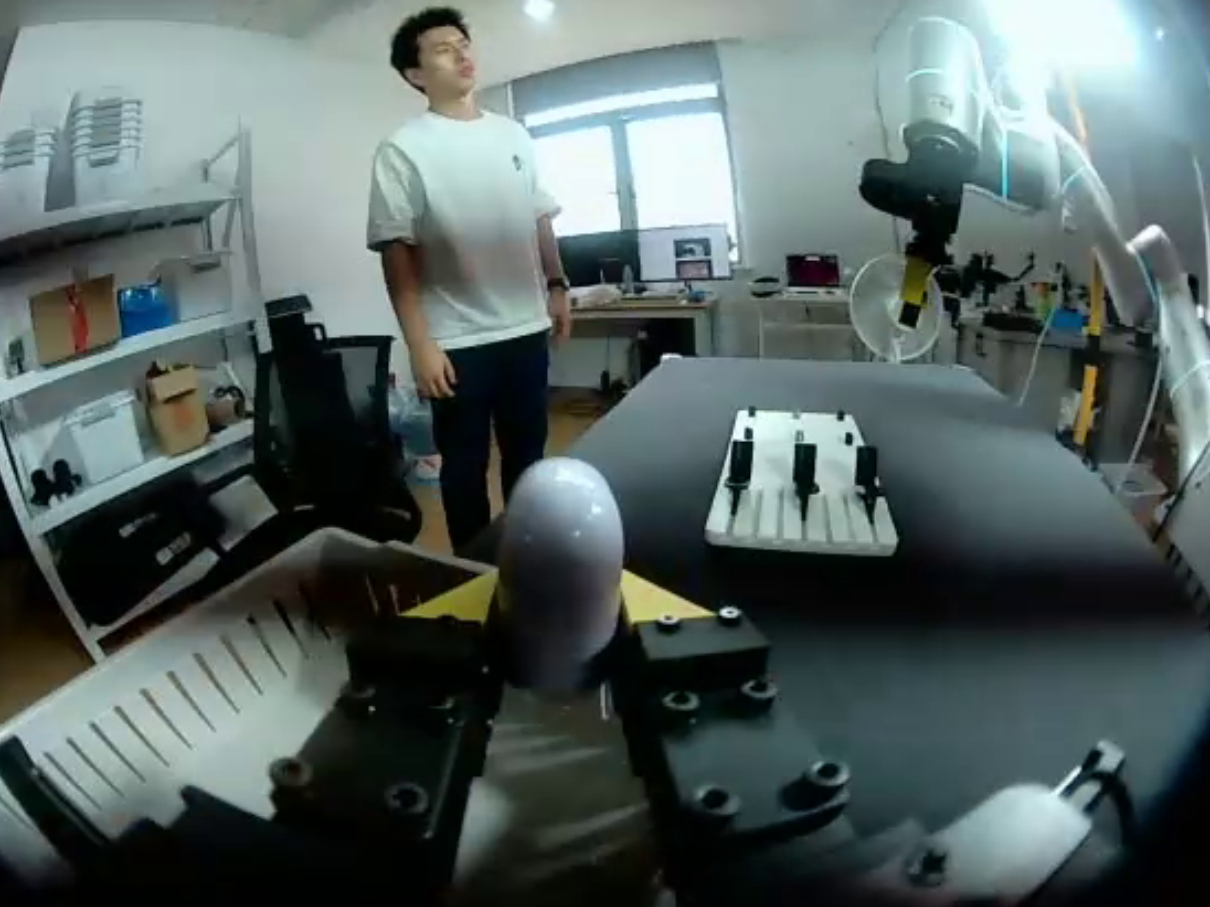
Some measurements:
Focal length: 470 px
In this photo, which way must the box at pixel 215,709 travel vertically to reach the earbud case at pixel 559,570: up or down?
Up.
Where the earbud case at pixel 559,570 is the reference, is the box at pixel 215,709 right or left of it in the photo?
Left.
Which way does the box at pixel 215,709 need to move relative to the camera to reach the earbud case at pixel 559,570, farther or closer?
Closer.
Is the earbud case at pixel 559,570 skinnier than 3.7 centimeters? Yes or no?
Yes.
